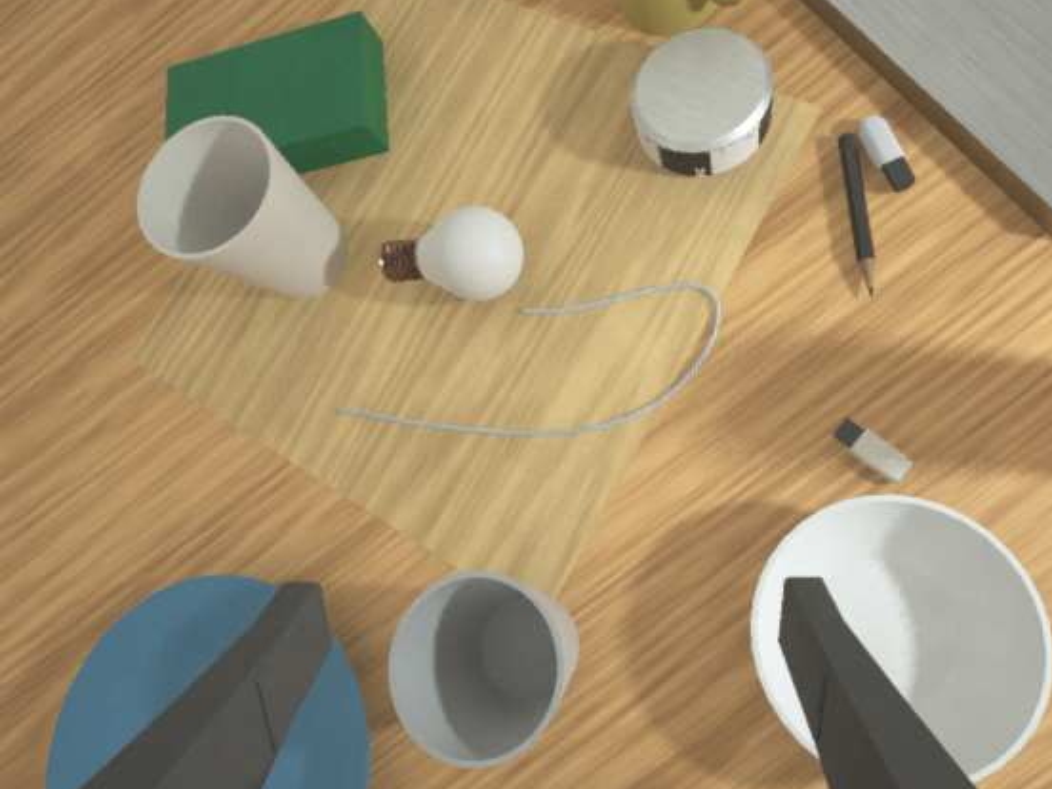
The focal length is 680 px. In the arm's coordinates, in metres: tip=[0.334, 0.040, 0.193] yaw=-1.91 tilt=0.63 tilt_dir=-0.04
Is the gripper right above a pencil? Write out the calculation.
Pencil: pixel (858, 206)
Where the gripper would land if lowered vertically: (681, 580)
Offset right in the picture ≈ 0.111 m
Offset up in the picture ≈ 0.209 m
Picture right, in the arm's axes = (cos(yaw), sin(yaw)) = (cos(-1.91), sin(-1.91)) = (-0.333, -0.943)
Picture up, in the arm's axes = (-sin(yaw), cos(yaw)) = (0.943, -0.333)
Move = offset right × picture right + offset up × picture up = 0.111 × (-0.333, -0.943) + 0.209 × (0.943, -0.333) = (0.160, -0.174) m
New position = tip + move = (0.334, 0.040) + (0.160, -0.174) = (0.494, -0.134) m
Distance to move = √(0.160² + (-0.174)²) = 0.236 m
Lined up (within 0.02 m)? 0.236 ≥ 0.02, so no
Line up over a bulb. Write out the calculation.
Bulb: pixel (460, 254)
Where the gripper would land if lowered vertically: (681, 580)
Offset right in the picture ≈ -0.114 m
Offset up in the picture ≈ 0.182 m
Picture right, in the arm's axes = (cos(yaw), sin(yaw)) = (cos(-1.91), sin(-1.91)) = (-0.333, -0.943)
Picture up, in the arm's axes = (-sin(yaw), cos(yaw)) = (0.943, -0.333)
Move = offset right × picture right + offset up × picture up = -0.114 × (-0.333, -0.943) + 0.182 × (0.943, -0.333) = (0.210, 0.047) m
New position = tip + move = (0.334, 0.040) + (0.210, 0.047) = (0.544, 0.087) m
Distance to move = √(0.210² + 0.047²) = 0.215 m
Lined up already (within 0.02 m)? 0.215 ≥ 0.02, so no
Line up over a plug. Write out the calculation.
Plug: pixel (873, 450)
Where the gripper would land if lowered vertically: (681, 580)
Offset right in the picture ≈ 0.106 m
Offset up in the picture ≈ 0.067 m
Picture right, in the arm's axes = (cos(yaw), sin(yaw)) = (cos(-1.91), sin(-1.91)) = (-0.333, -0.943)
Picture up, in the arm's axes = (-sin(yaw), cos(yaw)) = (0.943, -0.333)
Move = offset right × picture right + offset up × picture up = 0.106 × (-0.333, -0.943) + 0.067 × (0.943, -0.333) = (0.028, -0.122) m
New position = tip + move = (0.334, 0.040) + (0.028, -0.122) = (0.362, -0.082) m
Distance to move = √(0.028² + (-0.122)²) = 0.125 m
Lined up already (within 0.02 m)? 0.125 ≥ 0.02, so no
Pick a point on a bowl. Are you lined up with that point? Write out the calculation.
Bowl: pixel (921, 622)
Where the gripper would land if lowered vertically: (681, 580)
Offset right in the picture ≈ 0.122 m
Offset up in the picture ≈ -0.022 m
Picture right, in the arm's axes = (cos(yaw), sin(yaw)) = (cos(-1.91), sin(-1.91)) = (-0.333, -0.943)
Picture up, in the arm's axes = (-sin(yaw), cos(yaw)) = (0.943, -0.333)
Move = offset right × picture right + offset up × picture up = 0.122 × (-0.333, -0.943) + (-0.022) × (0.943, -0.333) = (-0.061, -0.108) m
New position = tip + move = (0.334, 0.040) + (-0.061, -0.108) = (0.273, -0.068) m
Distance to move = √((-0.061)² + (-0.108)²) = 0.124 m
Lined up (within 0.02 m)? 0.124 ≥ 0.02, so no
